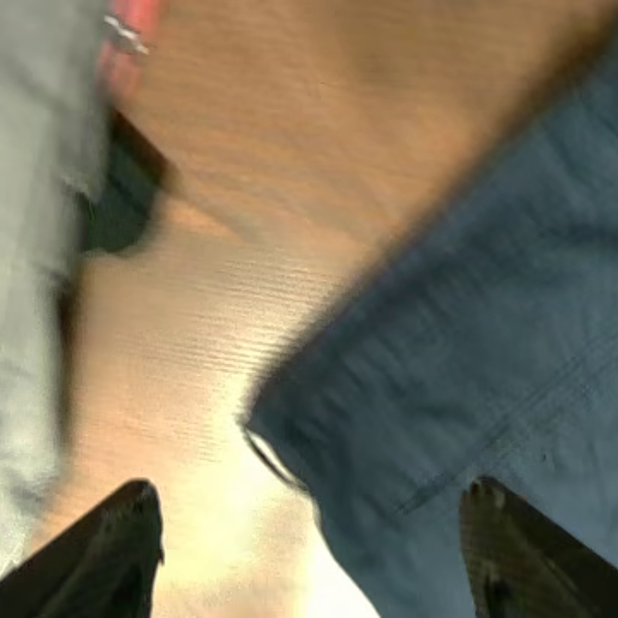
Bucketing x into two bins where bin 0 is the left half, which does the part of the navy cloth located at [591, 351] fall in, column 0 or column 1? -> Column 1.
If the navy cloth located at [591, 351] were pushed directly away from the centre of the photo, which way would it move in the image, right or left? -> Right.
